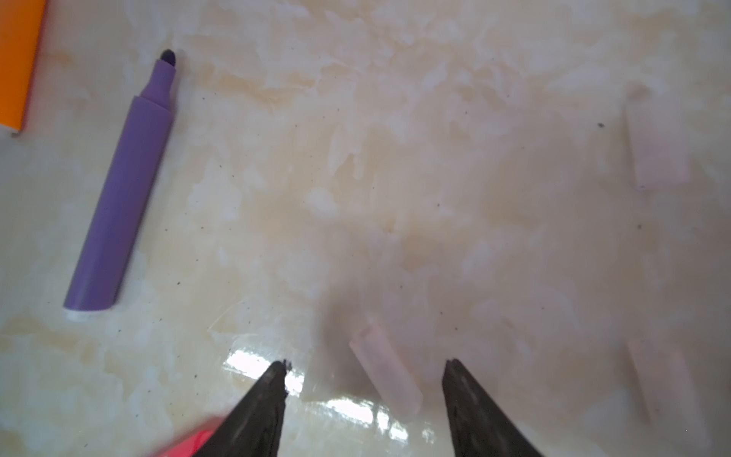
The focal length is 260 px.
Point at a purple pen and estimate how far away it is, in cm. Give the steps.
Pixel: (143, 138)
Edges: (86, 311), (172, 52)
Apparent size = sqrt((172 - 86)^2 + (311 - 52)^2) = 273 px
Real size: about 11.9 cm
Depth = focal length * real size / apparent size = 260 * 11.9 / 273 = 11.3 cm
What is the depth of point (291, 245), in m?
0.123
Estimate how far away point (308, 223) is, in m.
0.123
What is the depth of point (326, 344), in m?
0.120
